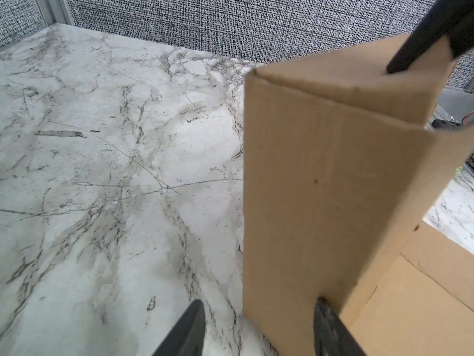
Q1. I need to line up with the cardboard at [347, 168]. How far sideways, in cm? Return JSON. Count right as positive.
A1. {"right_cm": 2.6}

